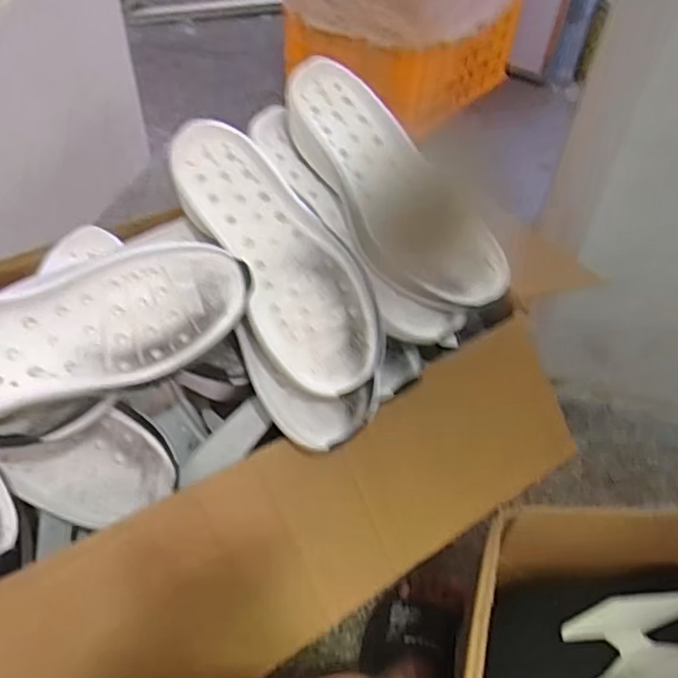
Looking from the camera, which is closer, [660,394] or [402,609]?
[402,609]

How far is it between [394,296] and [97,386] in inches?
11.23

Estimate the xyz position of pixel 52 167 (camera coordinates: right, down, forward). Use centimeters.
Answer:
(-65.9, -39.5, 141.1)

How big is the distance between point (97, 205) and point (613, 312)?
1.199 meters

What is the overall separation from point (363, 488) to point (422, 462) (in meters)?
0.067

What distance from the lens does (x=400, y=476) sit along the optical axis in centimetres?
59.3

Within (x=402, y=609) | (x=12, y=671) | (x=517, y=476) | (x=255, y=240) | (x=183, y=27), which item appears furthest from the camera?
(x=183, y=27)

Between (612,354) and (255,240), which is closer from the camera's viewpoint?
(255,240)

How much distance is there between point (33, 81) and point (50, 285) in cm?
107.5

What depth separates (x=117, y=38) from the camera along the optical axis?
4.751ft

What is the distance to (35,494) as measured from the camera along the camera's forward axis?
0.565 meters

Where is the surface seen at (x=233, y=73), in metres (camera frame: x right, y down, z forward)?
(-0.351, -0.885, 2.041)

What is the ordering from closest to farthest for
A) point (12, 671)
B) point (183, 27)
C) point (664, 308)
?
point (12, 671), point (664, 308), point (183, 27)

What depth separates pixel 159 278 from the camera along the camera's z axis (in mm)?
528

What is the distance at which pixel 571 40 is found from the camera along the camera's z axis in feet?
6.795

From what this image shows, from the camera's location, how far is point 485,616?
610 millimetres

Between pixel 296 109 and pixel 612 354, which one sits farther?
pixel 612 354

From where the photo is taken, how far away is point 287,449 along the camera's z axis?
55.1 centimetres

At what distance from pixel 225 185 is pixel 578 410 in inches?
32.74

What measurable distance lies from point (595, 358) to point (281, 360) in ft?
2.606

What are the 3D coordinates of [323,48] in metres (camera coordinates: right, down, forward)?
(-0.042, -0.813, 1.715)

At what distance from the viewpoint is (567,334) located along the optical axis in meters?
1.143

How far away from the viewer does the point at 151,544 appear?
1.638 feet
